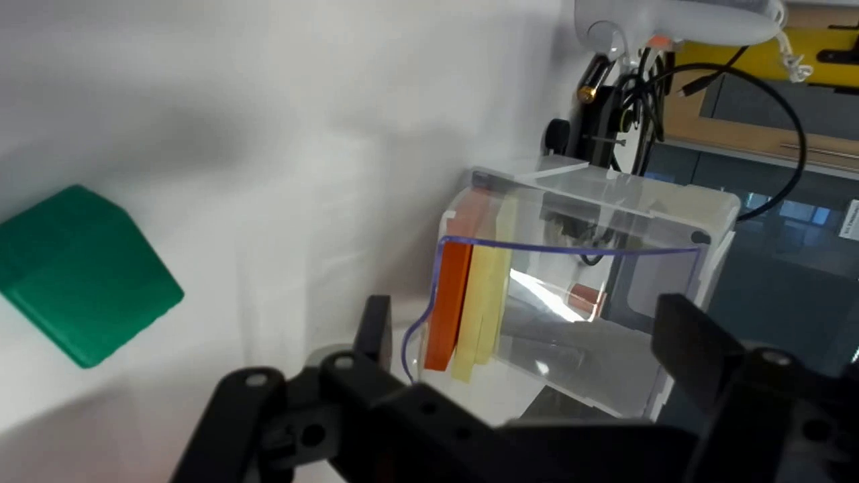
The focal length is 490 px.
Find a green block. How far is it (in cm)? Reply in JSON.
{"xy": [88, 282], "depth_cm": 12.1}
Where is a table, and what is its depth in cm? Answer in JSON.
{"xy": [282, 133], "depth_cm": 18.4}
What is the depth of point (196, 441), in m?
0.089
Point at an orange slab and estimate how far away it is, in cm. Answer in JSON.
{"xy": [451, 302], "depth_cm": 23.5}
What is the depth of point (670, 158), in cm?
319.1
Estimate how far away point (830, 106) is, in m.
2.762
